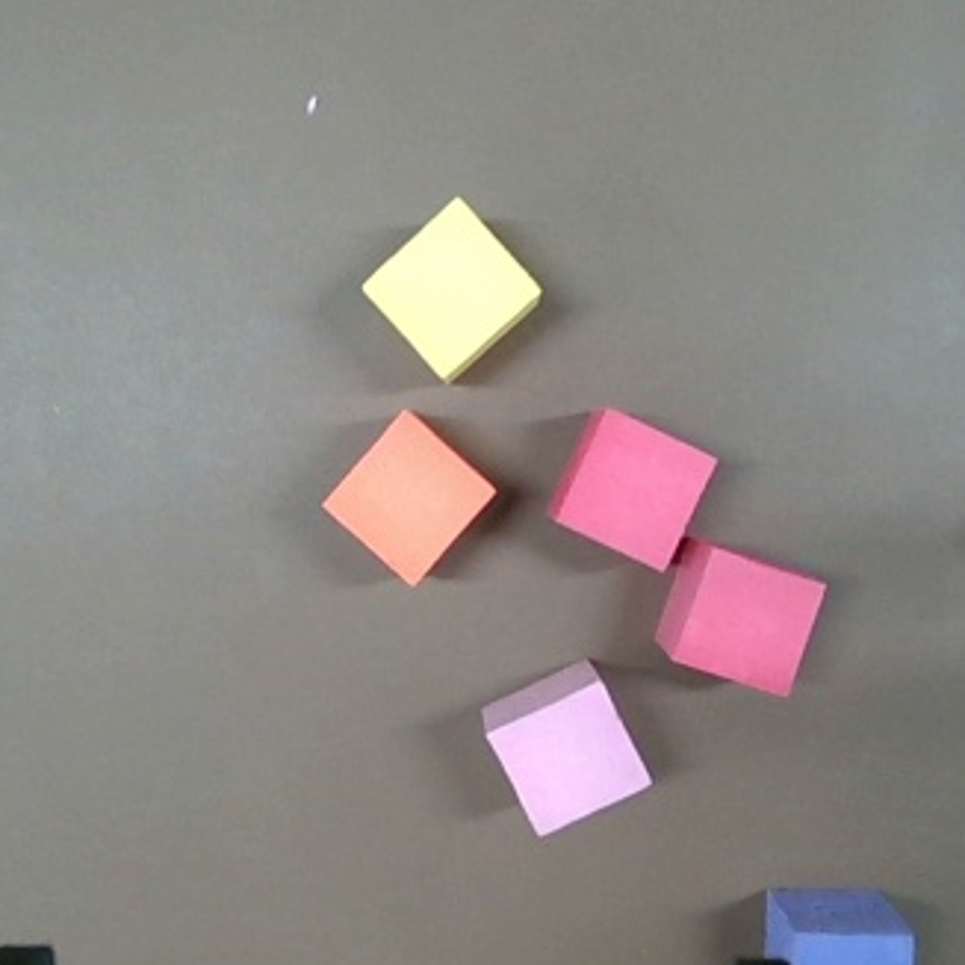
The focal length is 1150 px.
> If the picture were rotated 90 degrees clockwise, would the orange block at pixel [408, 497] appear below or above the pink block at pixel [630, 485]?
Above
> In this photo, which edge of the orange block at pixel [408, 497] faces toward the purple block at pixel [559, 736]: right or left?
Right
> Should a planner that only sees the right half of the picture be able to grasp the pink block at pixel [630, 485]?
Yes
